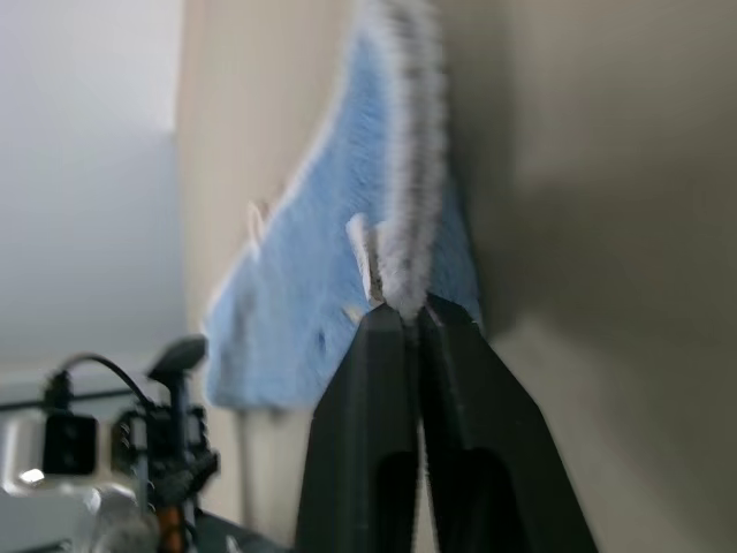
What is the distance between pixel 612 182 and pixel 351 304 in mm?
80

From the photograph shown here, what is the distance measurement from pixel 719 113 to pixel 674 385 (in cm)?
4.3

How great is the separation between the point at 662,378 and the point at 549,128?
0.163 ft

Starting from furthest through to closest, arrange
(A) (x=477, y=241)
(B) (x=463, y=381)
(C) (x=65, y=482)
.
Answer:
(C) (x=65, y=482) > (A) (x=477, y=241) > (B) (x=463, y=381)

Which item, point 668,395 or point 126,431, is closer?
point 668,395

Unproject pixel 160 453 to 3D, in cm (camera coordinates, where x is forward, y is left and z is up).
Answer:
(33.1, 14.9, -13.0)

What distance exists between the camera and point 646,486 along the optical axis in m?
0.078

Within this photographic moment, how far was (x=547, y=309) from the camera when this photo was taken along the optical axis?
92mm

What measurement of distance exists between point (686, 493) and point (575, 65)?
76mm

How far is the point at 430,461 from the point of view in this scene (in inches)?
2.70

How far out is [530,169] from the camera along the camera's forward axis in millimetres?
92

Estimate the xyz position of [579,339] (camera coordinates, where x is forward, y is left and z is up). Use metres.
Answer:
(0.087, -0.042, -0.012)

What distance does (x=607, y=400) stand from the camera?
8.3 centimetres

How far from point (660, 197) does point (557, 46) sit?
3.5 centimetres

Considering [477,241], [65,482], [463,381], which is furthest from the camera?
[65,482]

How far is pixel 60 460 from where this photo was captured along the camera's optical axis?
11.48 inches

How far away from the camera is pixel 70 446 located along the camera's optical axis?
296mm

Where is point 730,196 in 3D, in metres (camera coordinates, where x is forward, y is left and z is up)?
(0.064, -0.053, 0.011)

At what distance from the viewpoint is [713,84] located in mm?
65

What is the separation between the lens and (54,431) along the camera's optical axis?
29.1cm

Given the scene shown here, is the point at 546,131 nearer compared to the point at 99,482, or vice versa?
the point at 546,131

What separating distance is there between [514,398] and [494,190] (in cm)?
5.1

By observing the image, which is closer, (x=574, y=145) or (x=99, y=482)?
(x=574, y=145)
